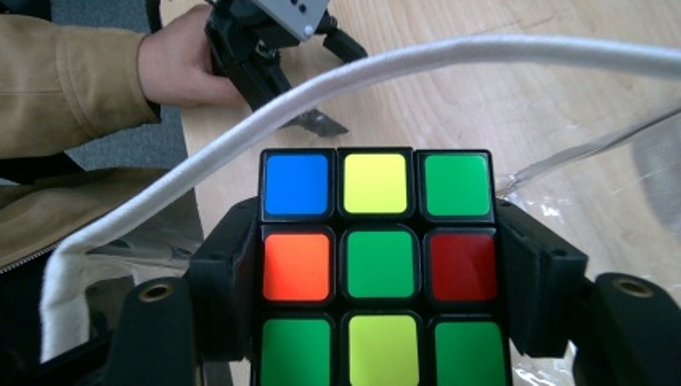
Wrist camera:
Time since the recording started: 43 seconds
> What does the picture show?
A gripper holds a scrambled puzzle cube above a light wooden surface, with a white cord curving past and a person's hand on a black device behind it.
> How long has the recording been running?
43 seconds
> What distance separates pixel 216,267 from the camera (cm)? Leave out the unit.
6.4
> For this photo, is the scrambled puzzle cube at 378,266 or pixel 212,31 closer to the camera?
scrambled puzzle cube at 378,266
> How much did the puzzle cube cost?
I can't tell the puzzle cube's price from the photo.
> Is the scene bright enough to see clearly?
Yes, it's lit well enough to make out the main objects and their colours.
